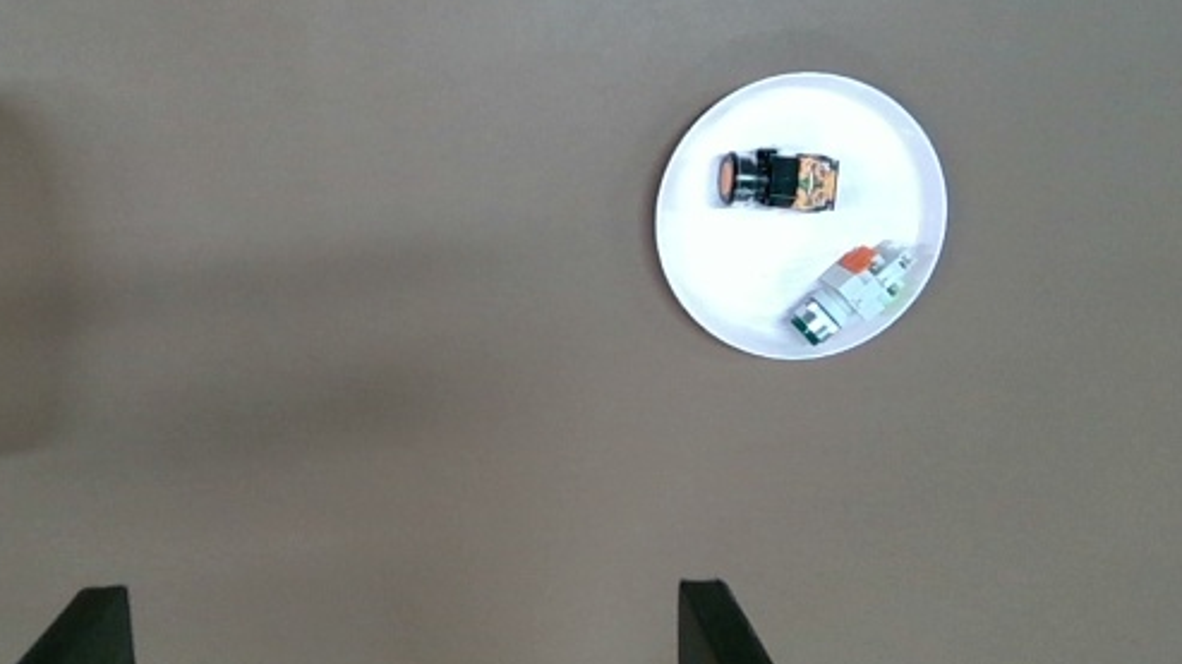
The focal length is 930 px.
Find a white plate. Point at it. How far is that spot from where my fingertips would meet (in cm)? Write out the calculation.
Where the fingertips would meet: pixel (404, 600), depth ≈ 16.4 cm
White plate: pixel (739, 264), depth ≈ 61.0 cm
Forward = object depth − fingertip depth = 61.0 − 16.4 = 44.6 cm
Right of the fingertips ≈ 19.1 cm
Down from the fingertips ≈ -5.8 cm
Distance = √(forward² + right² + down²) = √(44.6² + 19.1² + (-5.8)²) = 48.9 cm
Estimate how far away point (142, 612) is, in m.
0.674
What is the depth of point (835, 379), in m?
0.627
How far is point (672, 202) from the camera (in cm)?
60.2
